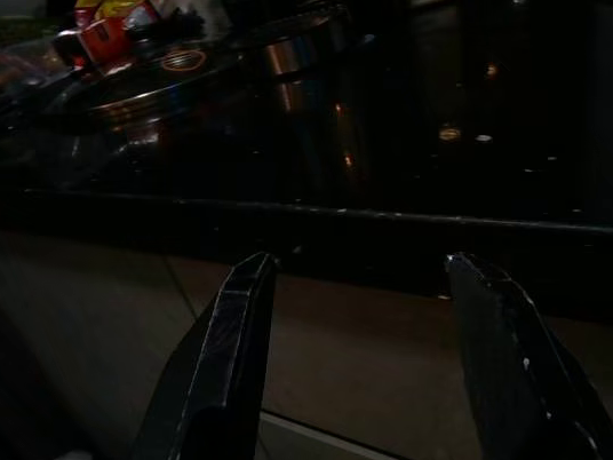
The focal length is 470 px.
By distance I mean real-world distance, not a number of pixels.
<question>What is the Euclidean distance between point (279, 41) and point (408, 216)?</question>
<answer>Approximately 28.0 cm</answer>
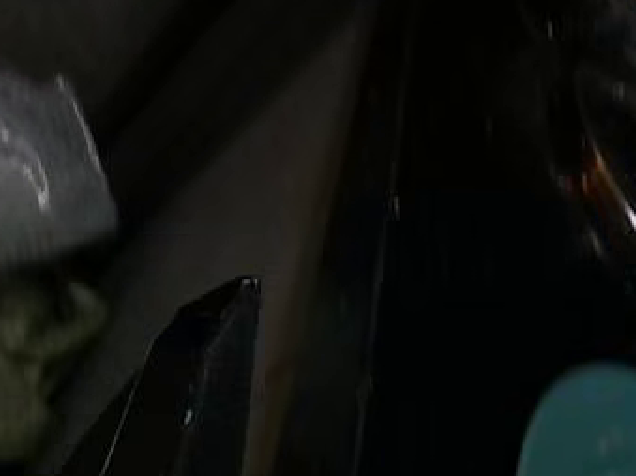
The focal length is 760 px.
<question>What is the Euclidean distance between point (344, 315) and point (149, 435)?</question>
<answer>Approximately 19.1 cm</answer>
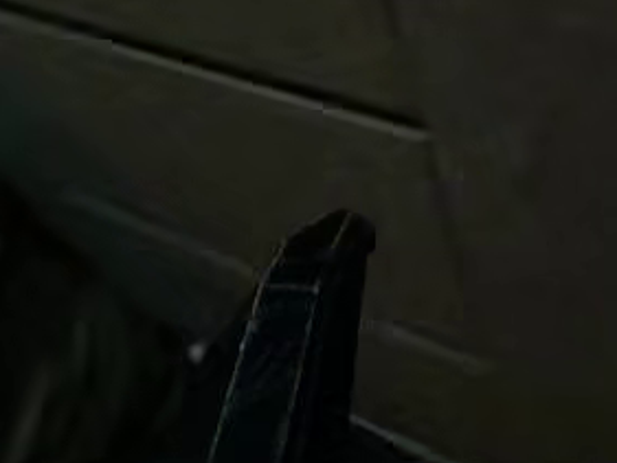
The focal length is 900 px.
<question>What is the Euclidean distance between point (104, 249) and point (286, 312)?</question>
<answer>Approximately 85.7 cm</answer>
